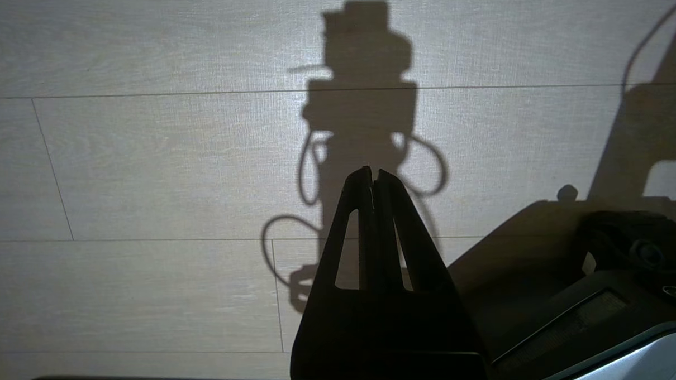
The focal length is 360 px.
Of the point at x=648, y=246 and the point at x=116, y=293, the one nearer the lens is the point at x=648, y=246.
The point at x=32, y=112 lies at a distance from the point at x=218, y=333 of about 39.1 centimetres.
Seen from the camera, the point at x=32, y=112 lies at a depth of 46.2 centimetres.
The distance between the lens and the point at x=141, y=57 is 43.6 centimetres.
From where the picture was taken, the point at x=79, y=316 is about 56.2 centimetres away.
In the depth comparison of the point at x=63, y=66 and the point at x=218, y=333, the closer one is the point at x=63, y=66.
